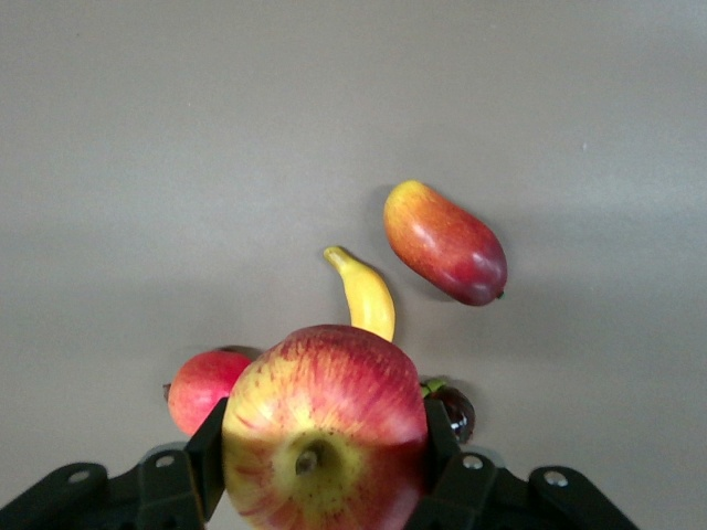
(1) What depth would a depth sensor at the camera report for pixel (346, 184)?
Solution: 38.6 cm
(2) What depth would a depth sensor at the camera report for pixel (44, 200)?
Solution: 41.0 cm
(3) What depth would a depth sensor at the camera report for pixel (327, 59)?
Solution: 37.5 cm
